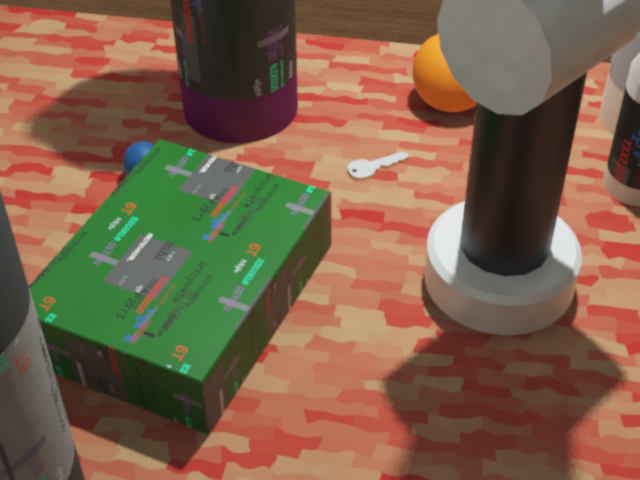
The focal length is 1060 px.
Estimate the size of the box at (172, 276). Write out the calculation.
Physical size ~ 17.4 cm
Opposite edges: (99, 391), (244, 165)
Size in pixels = sqrt((244 - 99)**2 + (391 - 165)**2) = 269 px
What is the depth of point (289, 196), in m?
0.67
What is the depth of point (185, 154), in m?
0.70
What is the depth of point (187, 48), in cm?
74.3
